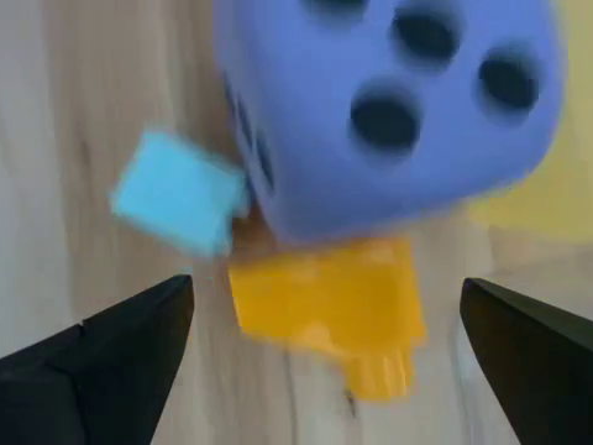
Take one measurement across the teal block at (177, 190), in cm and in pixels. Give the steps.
True size ≈ 4.1 cm
Edges: (126, 165), (231, 217)
Size in pixels = √((231 − 126)² + (217 − 165)²) = 117 px
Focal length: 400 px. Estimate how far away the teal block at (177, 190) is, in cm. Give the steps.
Depth = focal length × true size / size in pixels = 400 × 4.1 / 117 = 14.0 cm
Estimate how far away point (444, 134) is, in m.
0.092
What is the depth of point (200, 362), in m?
0.156
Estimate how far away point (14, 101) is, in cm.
14.9
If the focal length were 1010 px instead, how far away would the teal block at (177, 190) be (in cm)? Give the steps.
Depth = focal length × true size / size in pixels = 1010 × 4.1 / 117 = 35.4 cm
